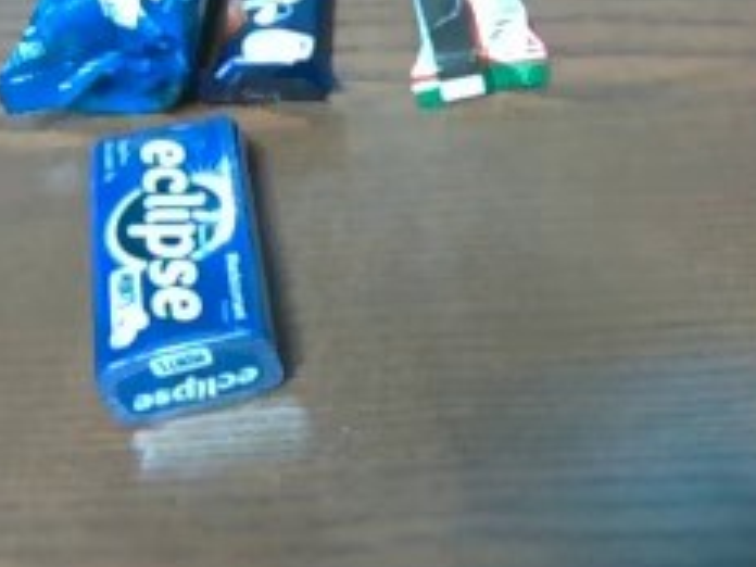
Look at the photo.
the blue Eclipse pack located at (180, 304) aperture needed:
38 mm
